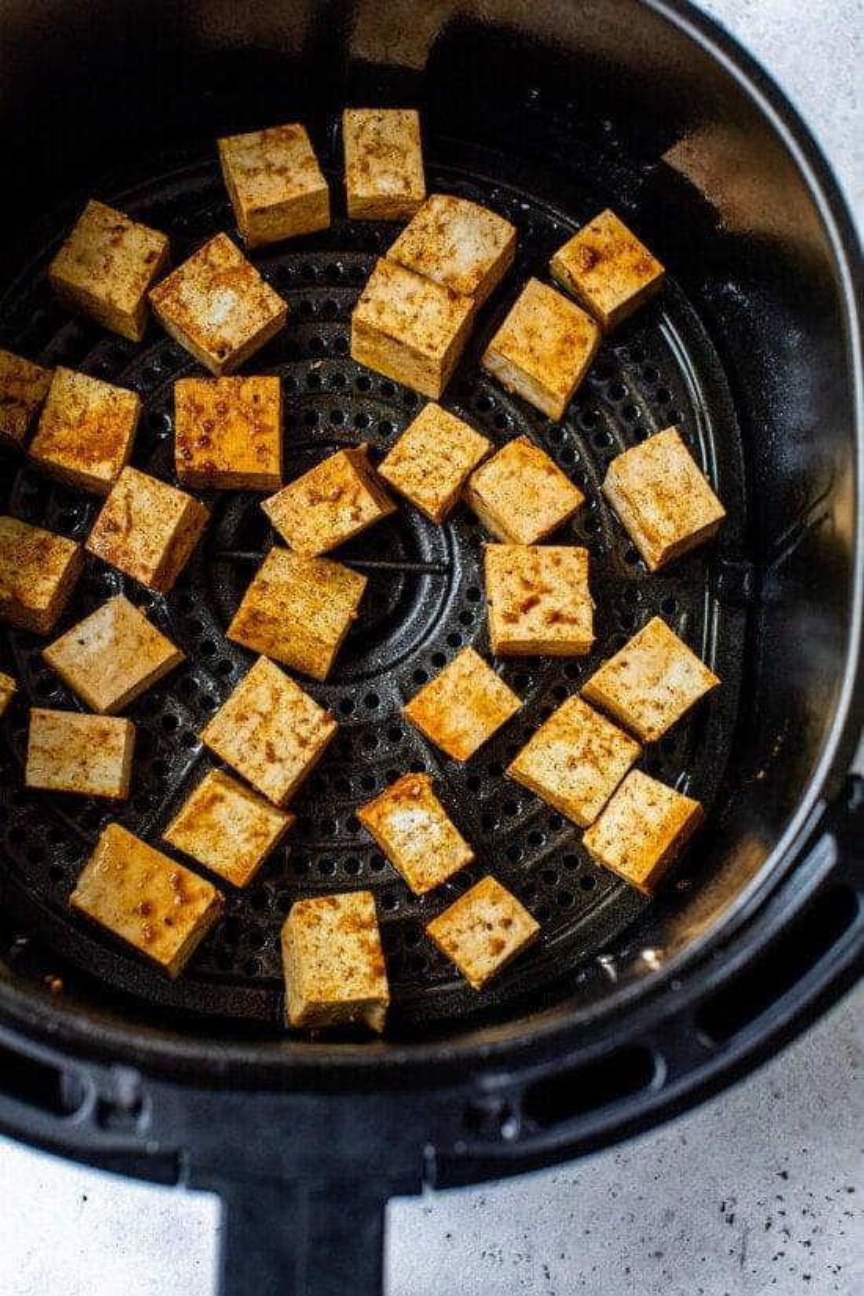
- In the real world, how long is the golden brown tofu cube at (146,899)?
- Roughly 30 millimeters
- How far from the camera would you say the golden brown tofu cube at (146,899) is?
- Roughly 414 millimeters
